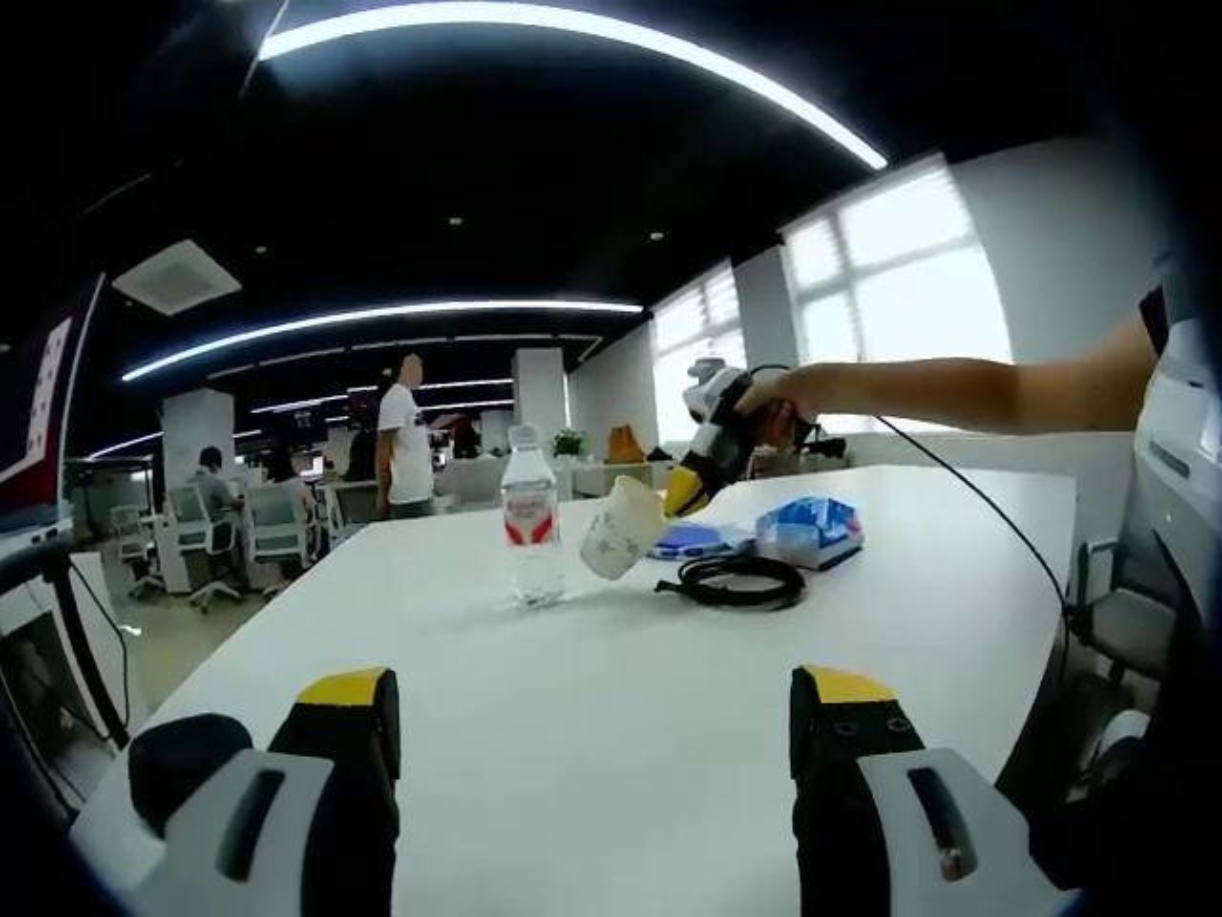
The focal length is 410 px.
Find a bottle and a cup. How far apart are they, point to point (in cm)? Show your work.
Bottle: at (527, 486), depth ~ 37.9 cm
Cup: at (631, 524), depth ~ 38.3 cm
Gap across the image ~ 10.4 cm
Depth gap = 38.3 - 37.9 = 0.4 cm
Total distance = sqrt(gap across the image**2 + depth gap**2) = sqrt(10.4**2 + 0.4**2) = 10.4 cm
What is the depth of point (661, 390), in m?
5.452
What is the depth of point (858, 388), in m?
0.354
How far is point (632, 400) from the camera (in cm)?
578.8
